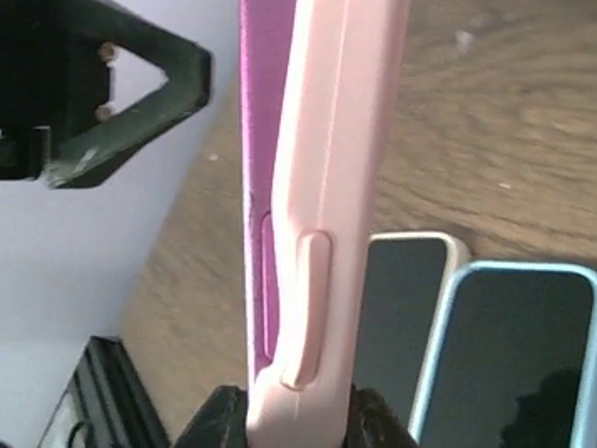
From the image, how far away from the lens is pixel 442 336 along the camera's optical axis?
0.290 metres

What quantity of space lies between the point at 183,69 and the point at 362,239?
11.5 centimetres

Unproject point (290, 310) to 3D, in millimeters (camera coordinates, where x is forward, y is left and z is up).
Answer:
(68, 1, -9)

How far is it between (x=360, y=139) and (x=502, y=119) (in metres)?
0.279

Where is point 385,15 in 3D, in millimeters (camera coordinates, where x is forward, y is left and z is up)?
(66, -9, 21)

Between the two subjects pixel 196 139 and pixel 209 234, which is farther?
pixel 196 139

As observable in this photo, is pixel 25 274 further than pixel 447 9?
Yes

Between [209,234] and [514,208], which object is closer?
[514,208]

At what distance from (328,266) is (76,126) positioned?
16.0 cm

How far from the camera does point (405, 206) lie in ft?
1.197

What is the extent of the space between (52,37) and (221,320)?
0.324m

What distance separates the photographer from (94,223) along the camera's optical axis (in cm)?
72.1

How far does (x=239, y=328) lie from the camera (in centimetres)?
46.8

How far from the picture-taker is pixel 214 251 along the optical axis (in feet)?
1.815

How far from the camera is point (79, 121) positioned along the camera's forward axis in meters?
0.206

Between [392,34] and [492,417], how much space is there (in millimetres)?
220

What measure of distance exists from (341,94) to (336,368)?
0.098 ft

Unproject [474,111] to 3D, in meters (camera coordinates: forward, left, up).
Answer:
(0.347, -0.093, 0.060)

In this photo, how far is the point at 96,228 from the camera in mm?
723

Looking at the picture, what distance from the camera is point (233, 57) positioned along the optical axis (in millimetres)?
743

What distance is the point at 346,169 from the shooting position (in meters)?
0.069

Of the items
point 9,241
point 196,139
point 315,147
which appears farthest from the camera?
point 196,139

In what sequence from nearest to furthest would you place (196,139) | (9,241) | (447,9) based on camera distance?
1. (447,9)
2. (9,241)
3. (196,139)
